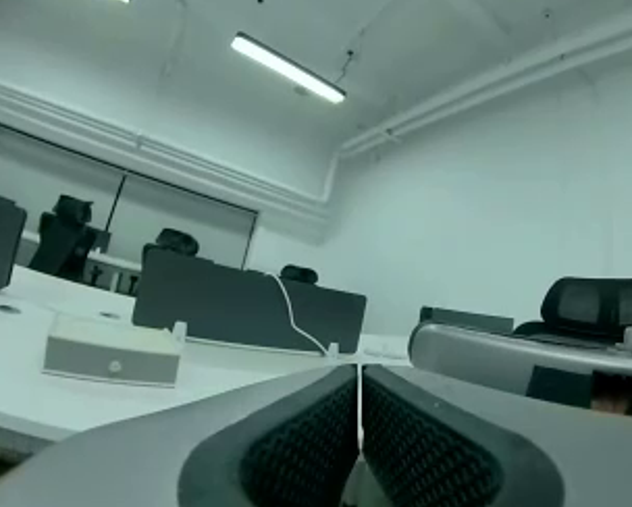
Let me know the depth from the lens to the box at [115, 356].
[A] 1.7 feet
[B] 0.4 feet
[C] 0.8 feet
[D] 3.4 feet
A
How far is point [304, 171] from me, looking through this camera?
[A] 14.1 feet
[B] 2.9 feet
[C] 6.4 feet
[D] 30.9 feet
A
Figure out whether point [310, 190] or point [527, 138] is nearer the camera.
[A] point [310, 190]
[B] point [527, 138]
B
